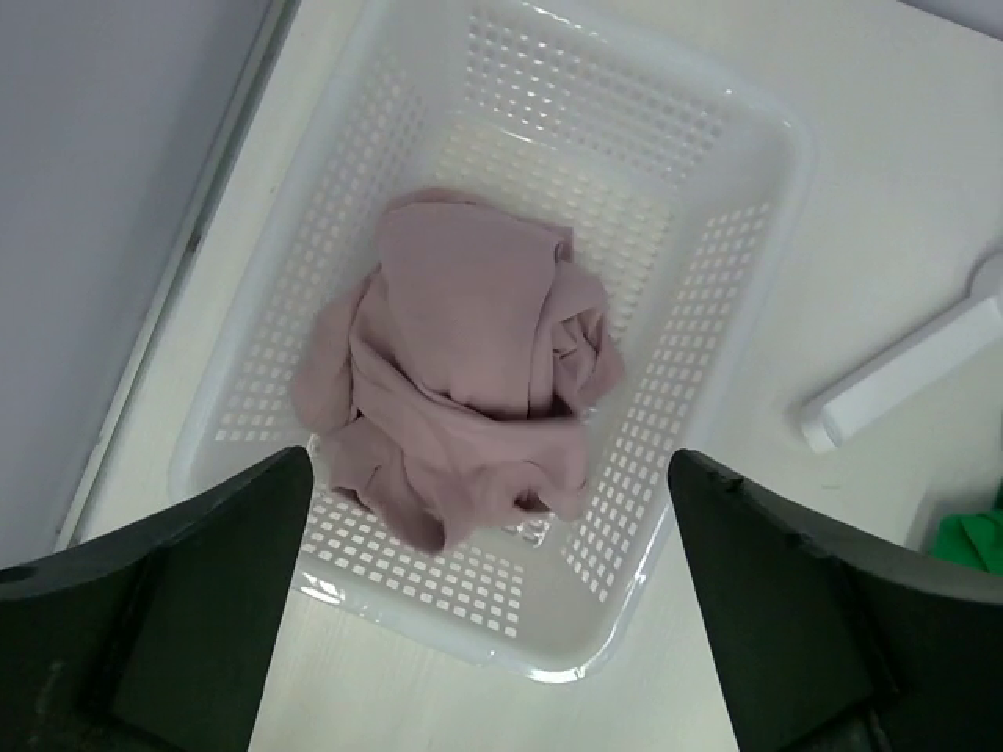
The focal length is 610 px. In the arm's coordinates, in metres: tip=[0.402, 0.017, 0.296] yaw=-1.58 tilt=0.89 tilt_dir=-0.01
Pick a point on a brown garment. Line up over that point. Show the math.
Brown garment: at (447, 376)
Going straight down, the gripper lands at: (496, 421)
Gap right in the image ≈ -0.028 m
Gap up in the image ≈ 0.026 m
Image right, in the arm's axes = (cos(yaw), sin(yaw)) = (cos(-1.58), sin(-1.58)) = (-0.009, -1.000)
Image up, in the arm's axes = (-sin(yaw), cos(yaw)) = (1.000, -0.009)
Move = gap right · image right + gap up · image up = -0.028 · (-0.009, -1.000) + 0.026 · (1.000, -0.009) = (0.026, 0.028) m
Target = tip + move = (0.402, 0.017) + (0.026, 0.028) = (0.428, 0.045) m
Length of the move = √(0.026² + 0.028²) = 0.038 m
Already lined up (within 0.02 m)? 0.038 ≥ 0.02, so no
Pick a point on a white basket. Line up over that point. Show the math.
White basket: at (575, 118)
Going straight down, the gripper lands at: (496, 421)
Gap right in the image ≈ 0.050 m
Gap up in the image ≈ 0.202 m
Image right, in the arm's axes = (cos(yaw), sin(yaw)) = (cos(-1.58), sin(-1.58)) = (-0.009, -1.000)
Image up, in the arm's axes = (-sin(yaw), cos(yaw)) = (1.000, -0.009)
Move = gap right · image right + gap up · image up = 0.050 · (-0.009, -1.000) + 0.202 · (1.000, -0.009) = (0.202, -0.052) m
Target = tip + move = (0.402, 0.017) + (0.202, -0.052) = (0.604, -0.035) m
Length of the move = √(0.202² + (-0.052)²) = 0.209 m
Already lined up (within 0.02 m)? 0.209 ≥ 0.02, so no
